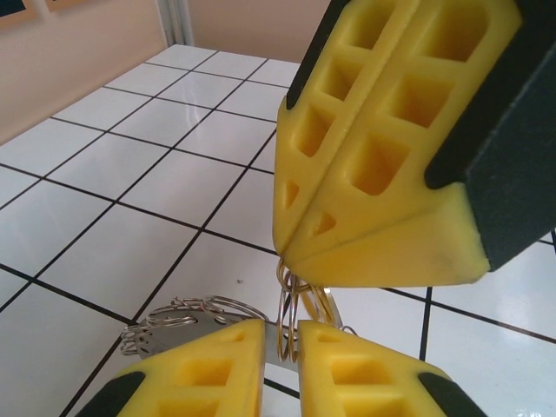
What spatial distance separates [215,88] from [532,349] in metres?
0.484

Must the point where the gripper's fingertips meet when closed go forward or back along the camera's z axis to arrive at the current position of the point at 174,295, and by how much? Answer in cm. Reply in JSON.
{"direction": "forward", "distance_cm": 17.4}

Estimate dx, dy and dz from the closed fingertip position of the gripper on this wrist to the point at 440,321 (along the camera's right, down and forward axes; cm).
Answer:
(11.9, 4.7, 15.7)

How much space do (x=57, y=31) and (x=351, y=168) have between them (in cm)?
57.7

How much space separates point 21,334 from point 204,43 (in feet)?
2.046

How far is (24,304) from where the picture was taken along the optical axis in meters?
0.262

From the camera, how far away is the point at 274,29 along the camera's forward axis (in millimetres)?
620

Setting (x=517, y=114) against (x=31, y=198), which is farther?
(x=31, y=198)

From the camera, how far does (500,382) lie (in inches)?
8.66

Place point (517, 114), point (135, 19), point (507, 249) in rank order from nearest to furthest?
point (517, 114), point (507, 249), point (135, 19)

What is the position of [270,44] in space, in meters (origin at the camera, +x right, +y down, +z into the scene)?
(-0.011, -0.310, 0.639)

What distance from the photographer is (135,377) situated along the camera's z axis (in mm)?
63

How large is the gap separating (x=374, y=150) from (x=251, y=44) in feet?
2.189

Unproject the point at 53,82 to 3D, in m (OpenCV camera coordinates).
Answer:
(-0.321, -0.184, 0.490)

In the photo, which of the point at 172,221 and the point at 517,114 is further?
the point at 172,221

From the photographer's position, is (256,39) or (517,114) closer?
(517,114)

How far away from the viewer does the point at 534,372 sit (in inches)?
8.82

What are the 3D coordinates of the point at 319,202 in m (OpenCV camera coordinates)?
(0.009, -0.002, 0.070)

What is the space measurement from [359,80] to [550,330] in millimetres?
276

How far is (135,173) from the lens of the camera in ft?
1.231

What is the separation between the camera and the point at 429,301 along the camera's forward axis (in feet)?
0.861

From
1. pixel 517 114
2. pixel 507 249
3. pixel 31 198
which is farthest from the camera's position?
pixel 31 198

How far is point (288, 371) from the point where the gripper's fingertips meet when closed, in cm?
15.2

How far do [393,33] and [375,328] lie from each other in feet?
0.735

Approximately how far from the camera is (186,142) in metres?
0.418

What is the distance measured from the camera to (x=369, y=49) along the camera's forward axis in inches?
3.05

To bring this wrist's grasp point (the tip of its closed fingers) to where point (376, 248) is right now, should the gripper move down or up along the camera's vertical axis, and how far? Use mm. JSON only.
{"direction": "up", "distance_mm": 27}
